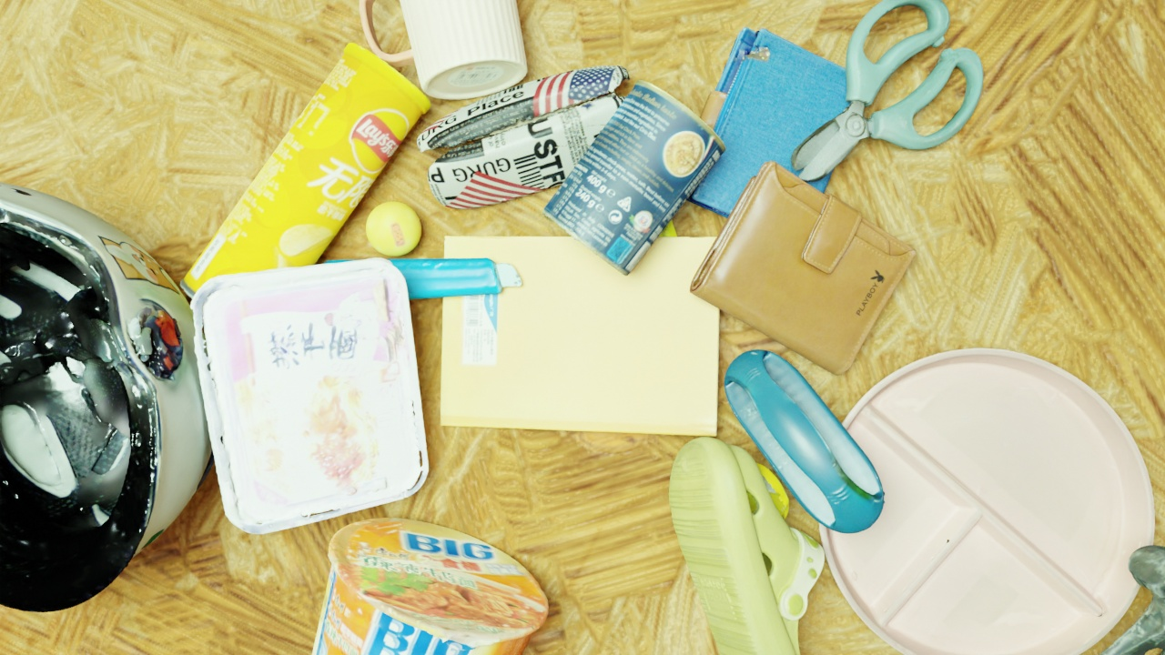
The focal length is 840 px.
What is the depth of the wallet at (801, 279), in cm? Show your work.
Opposite edges: (727, 219), (883, 310)
Actual span across the line of sight: about 12.7 cm
Apparent span = sqrt((883 - 727)^2 + (310 - 219)^2) = 181 px
Depth = focal length * actual span / apparent span = 840 * 12.7 / 181 = 58.9 cm
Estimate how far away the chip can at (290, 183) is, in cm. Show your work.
Opposite edges: (363, 47), (189, 295)
Actual span across the line of sight: about 22.0 cm
Apparent span = sqrt((363 - 189)^2 + (295 - 47)^2) = 303 px
Depth = focal length * actual span / apparent span = 840 * 22.0 / 303 = 61.0 cm
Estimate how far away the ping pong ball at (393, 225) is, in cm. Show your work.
Opposite edges: (365, 229), (422, 229)
Actual span across the line of sight: about 4.2 cm
Apparent span = 422 - 365 = 57 px
Depth = focal length * actual span / apparent span = 840 * 4.2 / 57 = 61.9 cm
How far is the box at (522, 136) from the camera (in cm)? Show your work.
Opposite edges: (418, 143), (628, 74)
Actual span across the line of sight: about 16.2 cm
Apparent span = sqrt((628 - 418)^2 + (143 - 74)^2) = 221 px
Depth = focal length * actual span / apparent span = 840 * 16.2 / 221 = 61.6 cm
